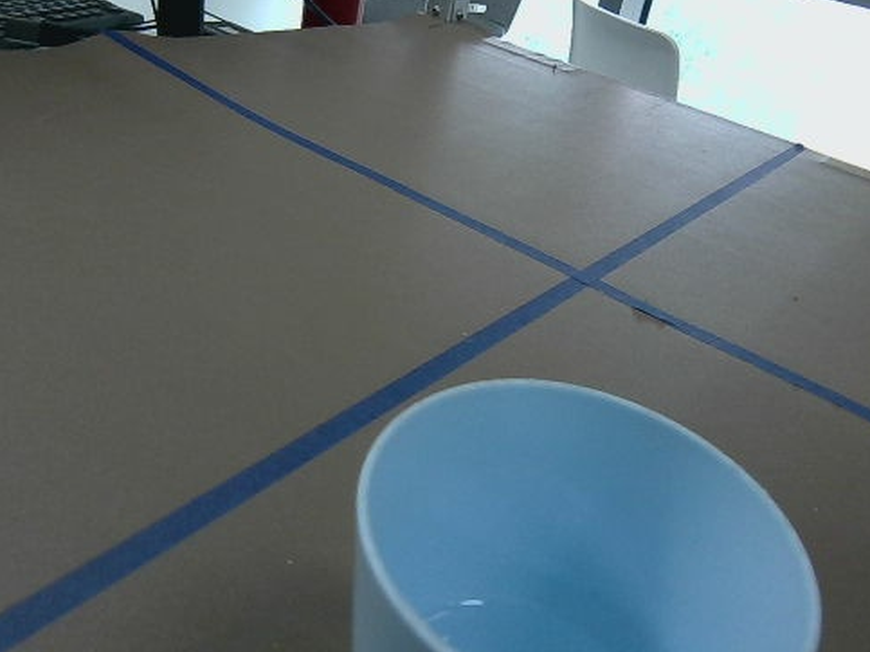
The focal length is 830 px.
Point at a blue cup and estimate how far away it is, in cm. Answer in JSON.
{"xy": [602, 478], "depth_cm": 18.0}
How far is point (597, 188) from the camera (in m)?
0.532
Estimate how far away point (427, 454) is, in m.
0.168
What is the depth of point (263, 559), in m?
0.225
